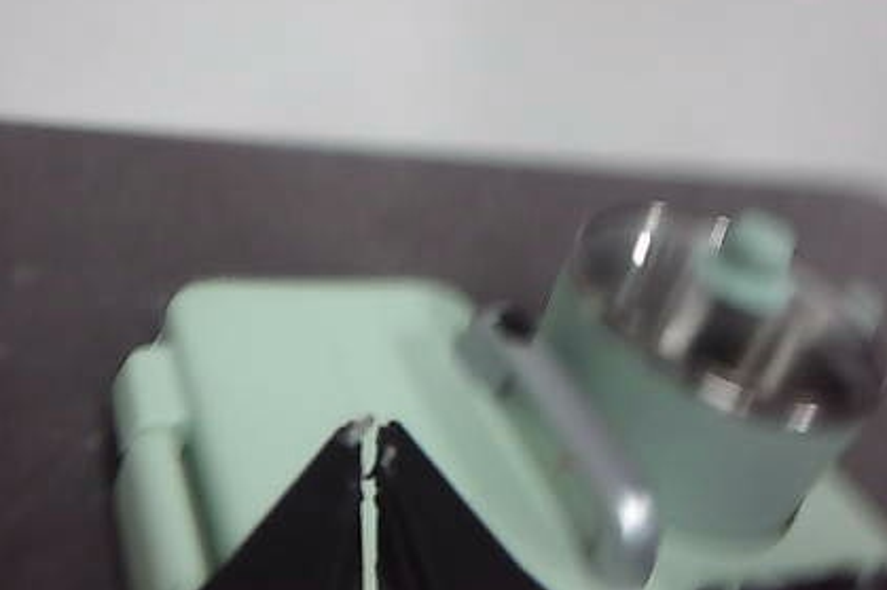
Query: Is the lid at pixel (714, 297) on the left or right of the gripper as seen in the photo?
1. right
2. left
Result: 1
